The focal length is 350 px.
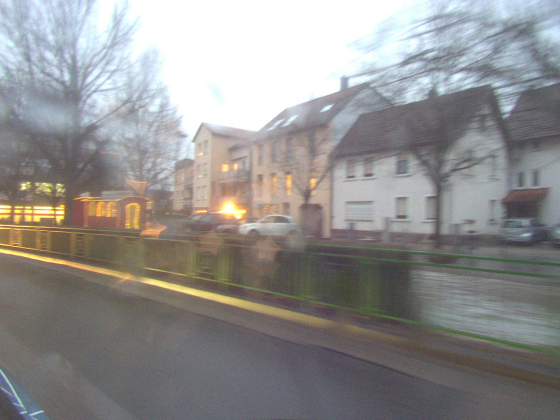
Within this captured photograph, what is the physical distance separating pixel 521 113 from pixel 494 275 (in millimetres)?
4164

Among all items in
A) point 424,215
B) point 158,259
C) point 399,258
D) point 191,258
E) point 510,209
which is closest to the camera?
point 399,258

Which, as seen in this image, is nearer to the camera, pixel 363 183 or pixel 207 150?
pixel 363 183

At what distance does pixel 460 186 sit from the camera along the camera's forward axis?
21.0 meters

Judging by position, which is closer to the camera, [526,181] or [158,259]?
[158,259]

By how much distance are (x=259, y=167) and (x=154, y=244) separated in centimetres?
2644

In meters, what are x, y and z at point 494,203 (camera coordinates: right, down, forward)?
(14.52, -0.40, 23.41)

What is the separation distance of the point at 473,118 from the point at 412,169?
680 inches

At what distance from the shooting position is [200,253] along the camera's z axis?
7.10 metres

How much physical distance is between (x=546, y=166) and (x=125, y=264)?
26338 mm

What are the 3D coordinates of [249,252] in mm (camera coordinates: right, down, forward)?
(-543, 725, 6138)

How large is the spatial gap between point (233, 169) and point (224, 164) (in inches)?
48.6

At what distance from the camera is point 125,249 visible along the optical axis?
29.6ft

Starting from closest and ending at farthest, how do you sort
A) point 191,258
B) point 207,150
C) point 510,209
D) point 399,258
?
point 399,258
point 191,258
point 510,209
point 207,150

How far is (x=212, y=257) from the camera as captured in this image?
686 cm

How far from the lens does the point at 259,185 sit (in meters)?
34.5

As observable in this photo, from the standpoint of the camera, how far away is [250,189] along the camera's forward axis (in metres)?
38.4

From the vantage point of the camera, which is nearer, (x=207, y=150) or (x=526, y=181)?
(x=526, y=181)

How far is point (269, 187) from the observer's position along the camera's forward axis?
33.0 meters

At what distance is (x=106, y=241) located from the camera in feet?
31.5

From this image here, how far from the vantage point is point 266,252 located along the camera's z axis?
5947 millimetres

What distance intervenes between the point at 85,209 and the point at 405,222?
18.9 metres

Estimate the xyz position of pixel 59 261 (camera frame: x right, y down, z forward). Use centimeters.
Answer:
(-666, 152, 1066)
